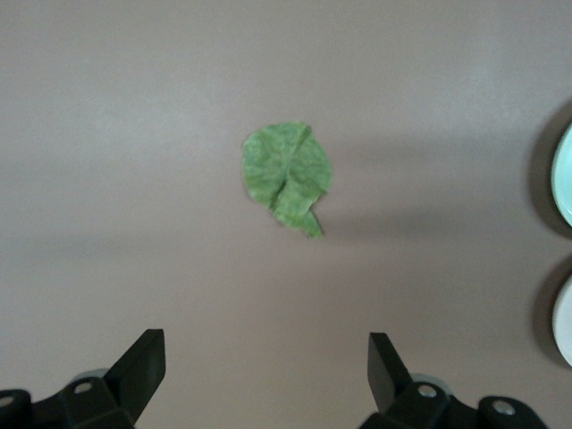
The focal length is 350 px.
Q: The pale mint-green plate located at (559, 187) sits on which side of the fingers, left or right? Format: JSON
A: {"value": "right"}
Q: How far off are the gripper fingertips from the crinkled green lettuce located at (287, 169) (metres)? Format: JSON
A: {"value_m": 0.290}
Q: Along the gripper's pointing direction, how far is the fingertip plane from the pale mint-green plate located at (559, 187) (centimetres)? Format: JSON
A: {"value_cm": 26.6}
